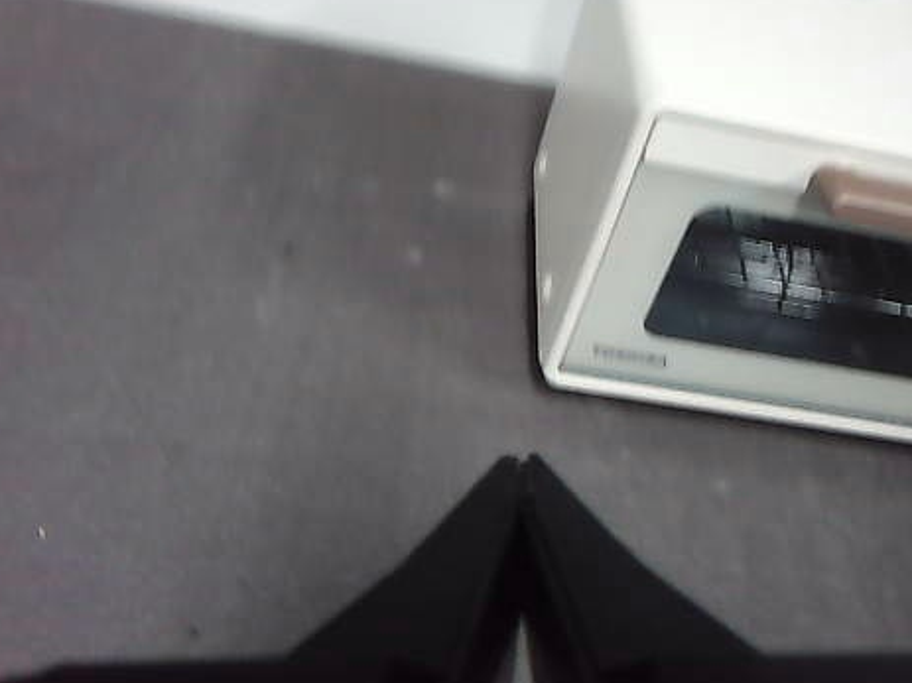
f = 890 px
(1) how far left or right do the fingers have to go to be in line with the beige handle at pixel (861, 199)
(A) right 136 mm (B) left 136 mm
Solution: (A) right 136 mm
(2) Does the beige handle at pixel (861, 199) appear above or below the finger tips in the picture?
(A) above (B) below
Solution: (A) above
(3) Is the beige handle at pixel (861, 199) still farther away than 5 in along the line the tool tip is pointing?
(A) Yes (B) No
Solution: (A) Yes
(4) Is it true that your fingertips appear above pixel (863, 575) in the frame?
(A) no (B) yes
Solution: (B) yes
